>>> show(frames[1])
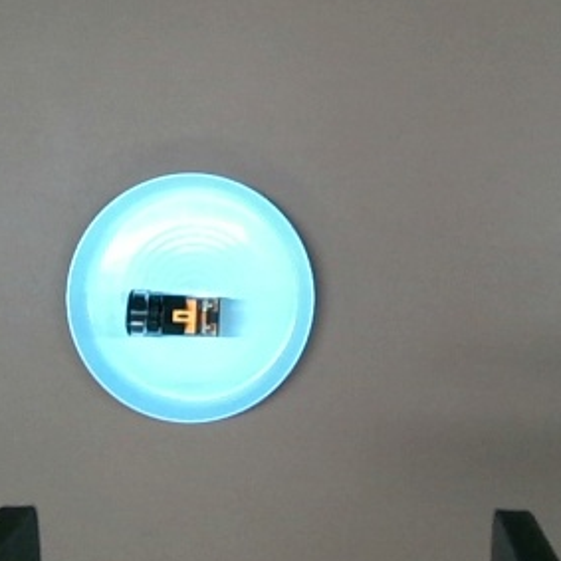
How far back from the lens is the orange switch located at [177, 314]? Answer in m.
0.553
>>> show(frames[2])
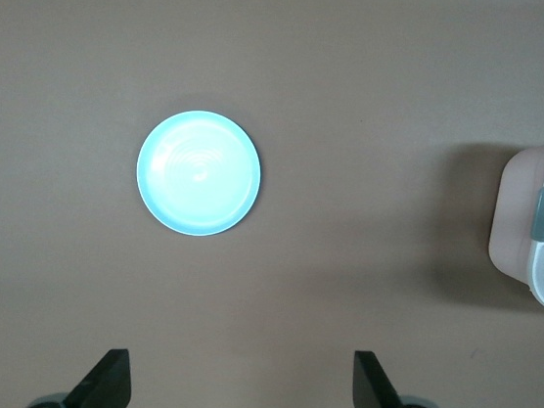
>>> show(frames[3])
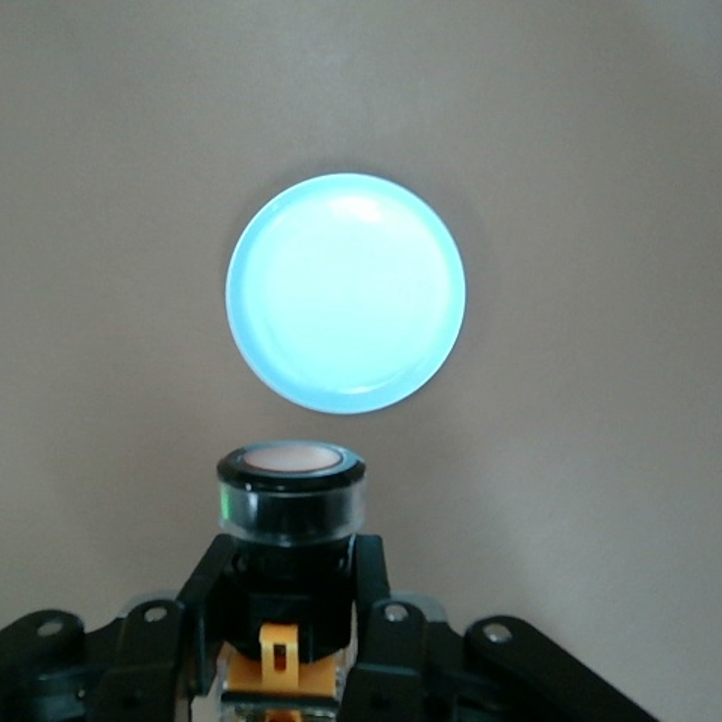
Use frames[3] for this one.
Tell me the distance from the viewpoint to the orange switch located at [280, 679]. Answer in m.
0.132
